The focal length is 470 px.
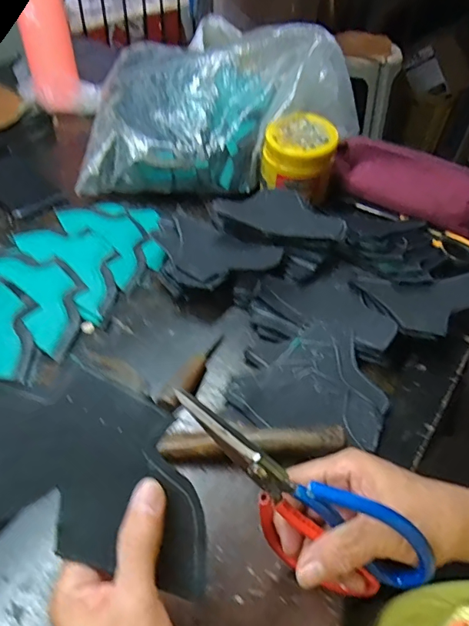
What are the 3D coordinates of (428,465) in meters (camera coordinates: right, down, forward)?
(0.418, 0.328, 1.005)

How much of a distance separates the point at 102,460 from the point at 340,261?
1.258 ft

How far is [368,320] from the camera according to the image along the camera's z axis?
0.487 meters

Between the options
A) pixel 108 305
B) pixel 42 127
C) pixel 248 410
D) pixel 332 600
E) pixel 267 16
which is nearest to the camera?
pixel 332 600

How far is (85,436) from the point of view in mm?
263

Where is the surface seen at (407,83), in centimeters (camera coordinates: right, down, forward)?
(77.2, -102.7, 209.0)

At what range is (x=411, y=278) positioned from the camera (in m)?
0.520

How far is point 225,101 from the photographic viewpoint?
25.55 inches

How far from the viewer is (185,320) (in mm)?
516

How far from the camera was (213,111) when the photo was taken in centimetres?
64.2

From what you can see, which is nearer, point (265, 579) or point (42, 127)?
point (265, 579)

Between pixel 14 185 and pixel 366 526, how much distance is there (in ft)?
2.083

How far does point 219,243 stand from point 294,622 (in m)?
0.375

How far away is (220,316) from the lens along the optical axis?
52.0 centimetres

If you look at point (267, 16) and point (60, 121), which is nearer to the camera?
point (60, 121)

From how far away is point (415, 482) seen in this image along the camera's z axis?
288mm

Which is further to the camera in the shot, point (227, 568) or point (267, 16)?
point (267, 16)

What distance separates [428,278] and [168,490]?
0.383 m

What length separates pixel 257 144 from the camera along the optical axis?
25.33 inches

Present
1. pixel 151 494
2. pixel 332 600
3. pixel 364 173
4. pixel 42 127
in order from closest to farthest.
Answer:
pixel 151 494
pixel 332 600
pixel 364 173
pixel 42 127

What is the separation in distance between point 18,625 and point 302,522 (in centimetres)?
21.2

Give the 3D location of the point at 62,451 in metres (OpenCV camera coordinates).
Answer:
(-0.095, 0.077, 0.259)

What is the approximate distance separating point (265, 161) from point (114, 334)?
313mm
